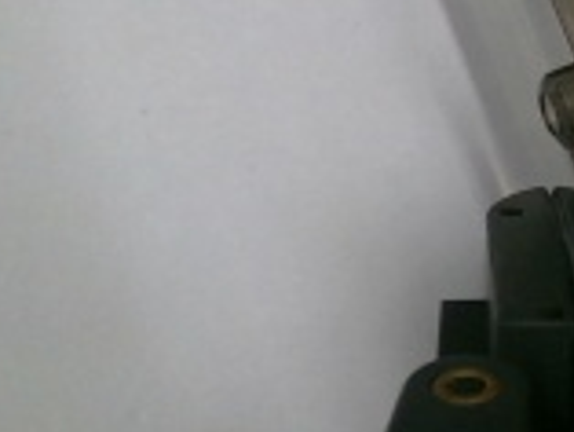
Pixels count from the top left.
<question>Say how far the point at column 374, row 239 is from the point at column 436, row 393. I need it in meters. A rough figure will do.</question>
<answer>0.06</answer>
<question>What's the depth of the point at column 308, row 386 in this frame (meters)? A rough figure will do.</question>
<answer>0.12</answer>
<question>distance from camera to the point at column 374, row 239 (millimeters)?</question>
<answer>117</answer>
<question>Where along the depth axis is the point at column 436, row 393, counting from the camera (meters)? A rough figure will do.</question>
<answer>0.06</answer>
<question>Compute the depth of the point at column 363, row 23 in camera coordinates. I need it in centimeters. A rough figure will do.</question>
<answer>12</answer>
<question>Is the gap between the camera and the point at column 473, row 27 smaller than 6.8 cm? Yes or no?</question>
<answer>No.</answer>
